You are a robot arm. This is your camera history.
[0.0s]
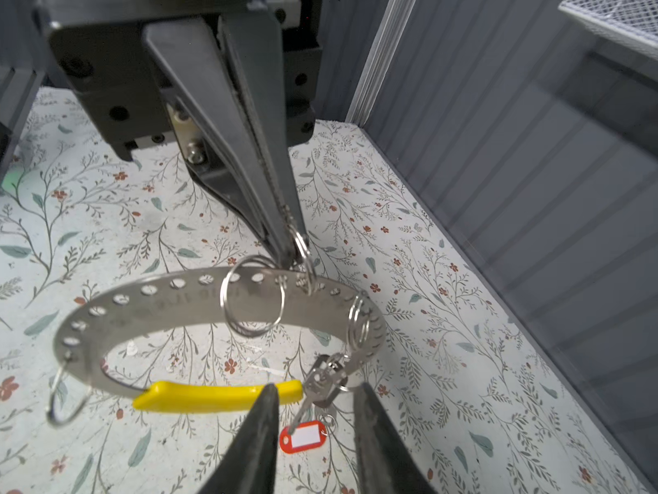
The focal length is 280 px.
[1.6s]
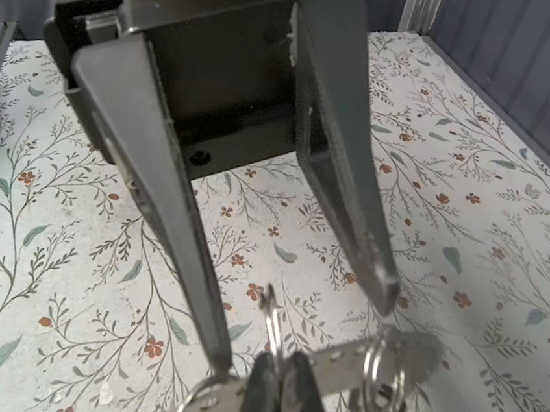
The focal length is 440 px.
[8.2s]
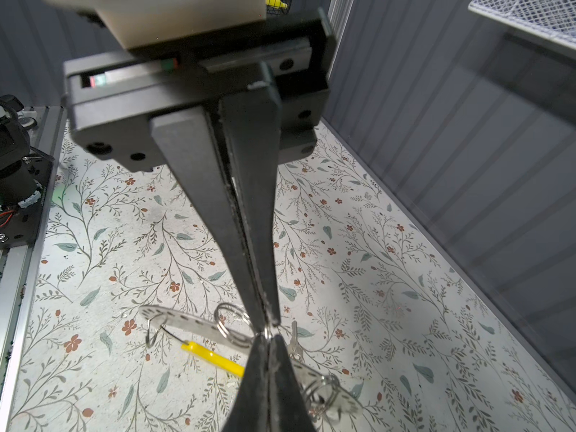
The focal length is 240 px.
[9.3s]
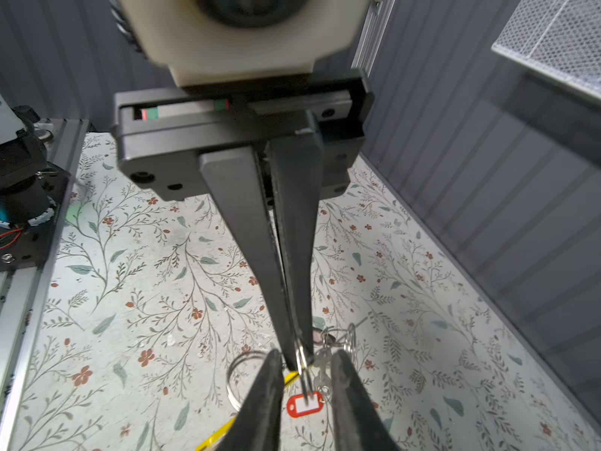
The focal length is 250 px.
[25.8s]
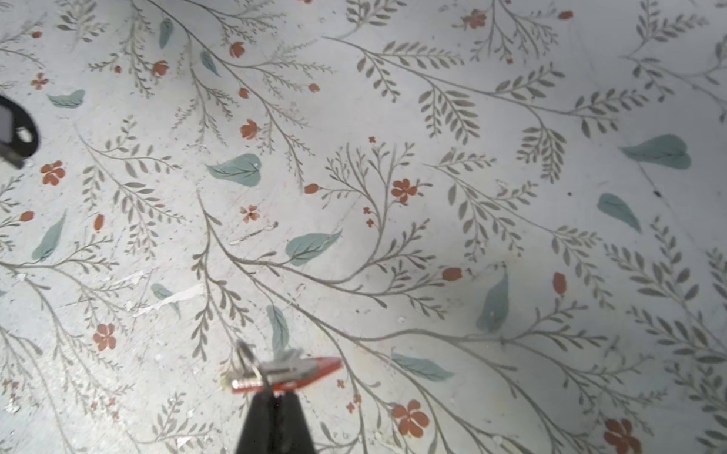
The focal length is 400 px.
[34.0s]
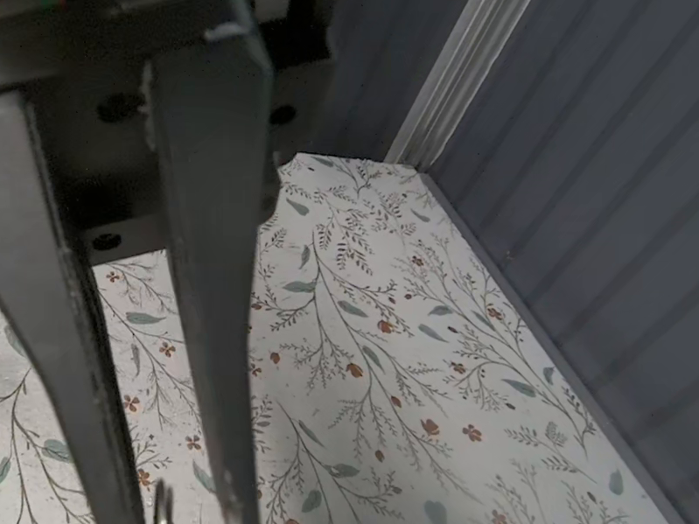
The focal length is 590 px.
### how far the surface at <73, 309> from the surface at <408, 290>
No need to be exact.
59 cm

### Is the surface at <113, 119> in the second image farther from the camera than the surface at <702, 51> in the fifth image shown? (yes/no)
no

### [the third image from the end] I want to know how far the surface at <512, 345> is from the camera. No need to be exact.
45 cm

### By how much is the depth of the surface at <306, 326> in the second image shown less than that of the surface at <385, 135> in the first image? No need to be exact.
39 cm

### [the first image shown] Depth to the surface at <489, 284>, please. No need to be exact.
55 cm

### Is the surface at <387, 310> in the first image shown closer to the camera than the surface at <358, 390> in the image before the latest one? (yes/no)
no

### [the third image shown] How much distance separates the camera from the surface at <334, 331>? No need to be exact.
39 cm

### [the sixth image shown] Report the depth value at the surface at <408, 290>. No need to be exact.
67 cm

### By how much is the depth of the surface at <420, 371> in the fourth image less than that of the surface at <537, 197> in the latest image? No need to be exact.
39 cm

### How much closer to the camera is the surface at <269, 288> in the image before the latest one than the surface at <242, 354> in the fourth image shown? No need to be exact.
14 cm

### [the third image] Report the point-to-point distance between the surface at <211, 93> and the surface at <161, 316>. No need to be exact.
34 cm

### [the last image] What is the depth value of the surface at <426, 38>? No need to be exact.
82 cm

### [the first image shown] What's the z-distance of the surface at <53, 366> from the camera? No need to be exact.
25 cm

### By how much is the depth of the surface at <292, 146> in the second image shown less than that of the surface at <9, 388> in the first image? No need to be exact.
6 cm

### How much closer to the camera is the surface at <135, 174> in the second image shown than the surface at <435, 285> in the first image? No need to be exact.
39 cm

